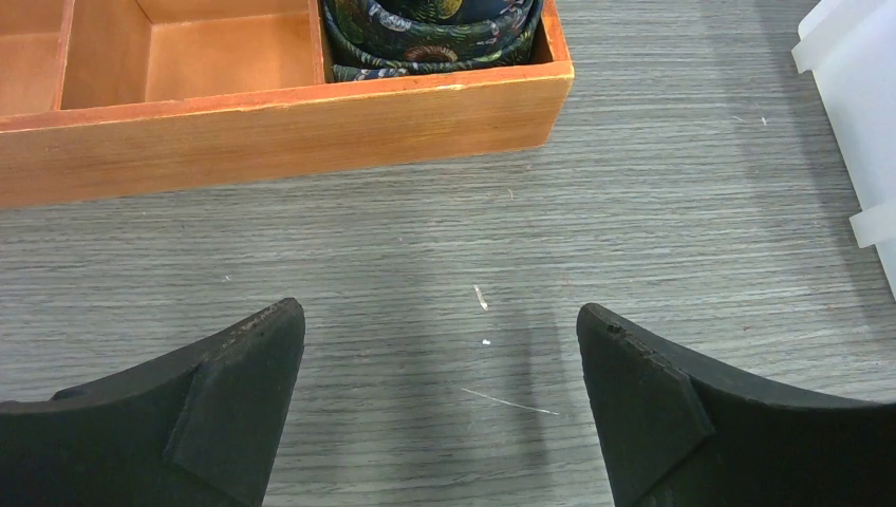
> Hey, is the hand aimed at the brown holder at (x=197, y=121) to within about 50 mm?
Nope.
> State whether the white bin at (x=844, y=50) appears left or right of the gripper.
Right.
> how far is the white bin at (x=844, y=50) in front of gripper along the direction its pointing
11.3 cm.
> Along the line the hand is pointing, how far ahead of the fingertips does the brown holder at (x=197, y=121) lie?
4.8 cm.
